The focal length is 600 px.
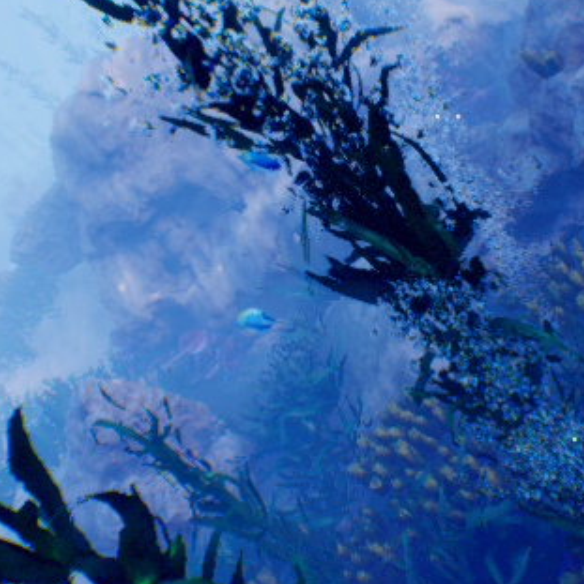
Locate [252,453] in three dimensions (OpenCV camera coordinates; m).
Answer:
(-0.59, 2.61, 10.58)

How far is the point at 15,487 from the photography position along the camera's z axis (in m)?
14.0

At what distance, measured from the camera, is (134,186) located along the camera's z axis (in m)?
13.8

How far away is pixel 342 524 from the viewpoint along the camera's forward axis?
27.9ft

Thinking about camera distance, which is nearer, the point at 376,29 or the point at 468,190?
the point at 468,190

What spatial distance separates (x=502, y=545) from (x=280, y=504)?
168 inches

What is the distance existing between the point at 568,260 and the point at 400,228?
5.49m

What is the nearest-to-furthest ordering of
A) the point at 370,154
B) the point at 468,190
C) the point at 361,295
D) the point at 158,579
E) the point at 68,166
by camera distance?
the point at 370,154
the point at 158,579
the point at 361,295
the point at 468,190
the point at 68,166

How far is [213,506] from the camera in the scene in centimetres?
647

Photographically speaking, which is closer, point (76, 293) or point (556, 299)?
point (556, 299)

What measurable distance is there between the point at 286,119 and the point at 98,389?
9.08 m

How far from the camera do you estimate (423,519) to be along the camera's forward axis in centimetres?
716

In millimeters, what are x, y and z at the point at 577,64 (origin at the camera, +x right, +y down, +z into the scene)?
(3755, -2986, 7233)

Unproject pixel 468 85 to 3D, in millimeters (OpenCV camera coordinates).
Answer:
(3915, -4581, 12465)

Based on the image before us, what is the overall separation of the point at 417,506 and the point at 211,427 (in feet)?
17.4

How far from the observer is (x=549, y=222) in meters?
8.03

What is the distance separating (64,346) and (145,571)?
16.8m

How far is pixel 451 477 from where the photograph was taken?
6.92m

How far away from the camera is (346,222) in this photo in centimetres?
285

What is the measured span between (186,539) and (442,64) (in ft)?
33.4

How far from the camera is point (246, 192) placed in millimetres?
13662

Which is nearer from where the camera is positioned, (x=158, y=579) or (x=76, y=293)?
(x=158, y=579)

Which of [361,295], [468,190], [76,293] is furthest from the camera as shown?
[76,293]
